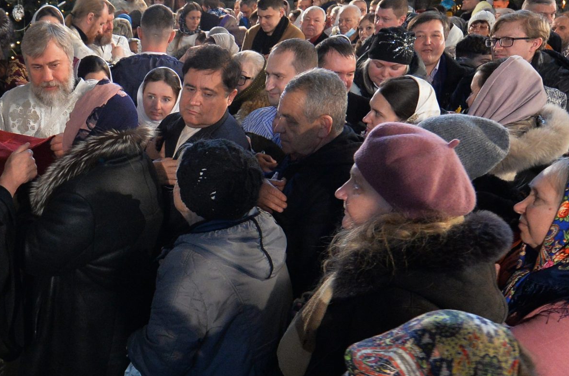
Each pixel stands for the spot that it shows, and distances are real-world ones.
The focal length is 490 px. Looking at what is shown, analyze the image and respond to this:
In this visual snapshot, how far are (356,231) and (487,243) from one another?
0.32 meters

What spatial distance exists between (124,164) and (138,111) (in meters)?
1.46

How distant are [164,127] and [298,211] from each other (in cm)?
81

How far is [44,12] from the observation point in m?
3.74

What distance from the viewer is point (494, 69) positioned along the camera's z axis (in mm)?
2870

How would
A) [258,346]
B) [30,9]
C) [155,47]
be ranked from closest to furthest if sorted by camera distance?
1. [258,346]
2. [155,47]
3. [30,9]

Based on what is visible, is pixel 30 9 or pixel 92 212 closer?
pixel 92 212

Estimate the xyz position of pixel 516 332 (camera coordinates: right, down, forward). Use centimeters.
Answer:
(59, 36, 148)

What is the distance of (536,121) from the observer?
107 inches

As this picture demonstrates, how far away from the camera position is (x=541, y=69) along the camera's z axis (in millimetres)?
3658

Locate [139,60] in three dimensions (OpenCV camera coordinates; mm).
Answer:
(-1006, -879, 3165)

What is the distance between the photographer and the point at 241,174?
1428mm

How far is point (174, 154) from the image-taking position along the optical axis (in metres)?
2.28

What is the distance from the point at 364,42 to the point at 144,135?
160 inches

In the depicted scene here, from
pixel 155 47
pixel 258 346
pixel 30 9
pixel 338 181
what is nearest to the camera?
pixel 258 346

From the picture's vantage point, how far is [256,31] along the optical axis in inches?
200

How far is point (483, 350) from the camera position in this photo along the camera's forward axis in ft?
2.89

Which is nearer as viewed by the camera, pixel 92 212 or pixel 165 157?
pixel 92 212

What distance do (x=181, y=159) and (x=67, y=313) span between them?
0.77 meters

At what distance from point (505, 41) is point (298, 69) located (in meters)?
1.60

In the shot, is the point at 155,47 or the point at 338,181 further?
the point at 155,47

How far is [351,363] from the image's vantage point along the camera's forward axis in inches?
36.0

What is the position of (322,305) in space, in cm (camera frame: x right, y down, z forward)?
(9, 32, 150)
